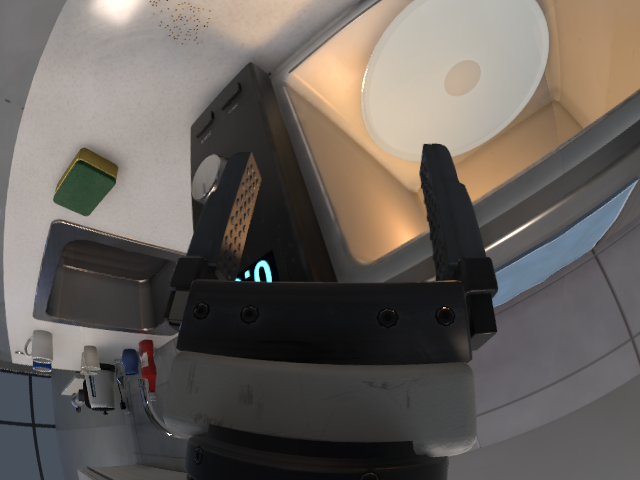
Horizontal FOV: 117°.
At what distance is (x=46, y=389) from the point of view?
12.337 feet

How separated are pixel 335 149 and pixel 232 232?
0.705 ft

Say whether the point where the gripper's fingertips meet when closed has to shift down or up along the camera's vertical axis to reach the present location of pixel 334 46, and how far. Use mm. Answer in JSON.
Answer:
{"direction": "up", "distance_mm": 162}

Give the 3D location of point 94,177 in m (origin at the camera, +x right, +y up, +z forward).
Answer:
(-0.288, 0.080, 0.323)

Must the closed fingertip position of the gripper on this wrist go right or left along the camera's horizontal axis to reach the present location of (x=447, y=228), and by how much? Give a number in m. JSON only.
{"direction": "right", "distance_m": 0.032}

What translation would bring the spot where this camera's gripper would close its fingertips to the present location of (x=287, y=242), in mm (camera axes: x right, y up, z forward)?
(-26, -34, 60)

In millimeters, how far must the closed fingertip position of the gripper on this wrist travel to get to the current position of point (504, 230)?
92

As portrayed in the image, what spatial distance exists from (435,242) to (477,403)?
480mm

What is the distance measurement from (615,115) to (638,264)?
411 millimetres

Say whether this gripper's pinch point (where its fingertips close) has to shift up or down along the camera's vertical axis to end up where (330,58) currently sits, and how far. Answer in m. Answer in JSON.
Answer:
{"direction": "up", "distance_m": 0.154}

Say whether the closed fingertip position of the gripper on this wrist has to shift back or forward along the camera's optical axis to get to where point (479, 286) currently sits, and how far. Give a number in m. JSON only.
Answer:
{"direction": "back", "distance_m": 0.051}

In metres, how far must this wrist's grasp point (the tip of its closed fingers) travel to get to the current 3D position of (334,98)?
0.245

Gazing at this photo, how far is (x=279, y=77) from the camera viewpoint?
29.6 cm

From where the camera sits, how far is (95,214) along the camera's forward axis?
1.365ft

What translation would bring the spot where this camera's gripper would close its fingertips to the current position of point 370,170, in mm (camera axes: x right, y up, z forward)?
(54, 51, 242)

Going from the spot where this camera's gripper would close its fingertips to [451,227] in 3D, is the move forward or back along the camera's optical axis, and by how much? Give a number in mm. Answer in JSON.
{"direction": "back", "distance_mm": 36}

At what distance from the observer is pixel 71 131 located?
284 mm

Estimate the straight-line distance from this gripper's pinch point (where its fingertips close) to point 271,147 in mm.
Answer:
109

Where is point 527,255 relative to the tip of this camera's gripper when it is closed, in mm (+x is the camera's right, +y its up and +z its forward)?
(130, -43, 49)

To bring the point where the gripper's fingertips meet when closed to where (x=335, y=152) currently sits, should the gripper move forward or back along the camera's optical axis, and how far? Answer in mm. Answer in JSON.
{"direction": "forward", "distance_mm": 165}
